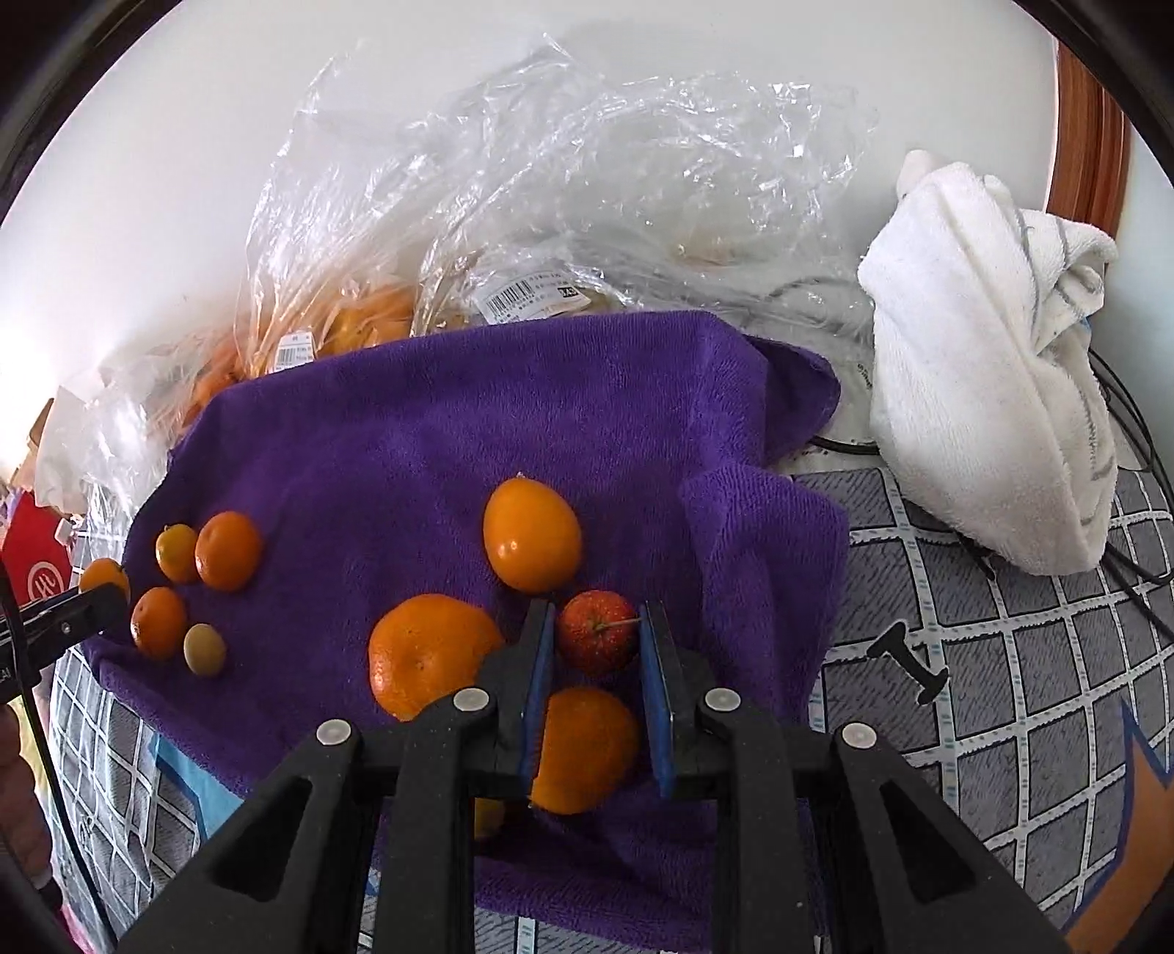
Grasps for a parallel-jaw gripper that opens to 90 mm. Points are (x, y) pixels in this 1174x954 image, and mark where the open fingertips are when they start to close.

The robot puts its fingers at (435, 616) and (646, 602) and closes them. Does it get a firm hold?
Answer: No

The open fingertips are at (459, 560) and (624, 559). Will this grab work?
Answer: Yes

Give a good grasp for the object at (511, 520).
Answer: [[468, 586], [604, 510]]

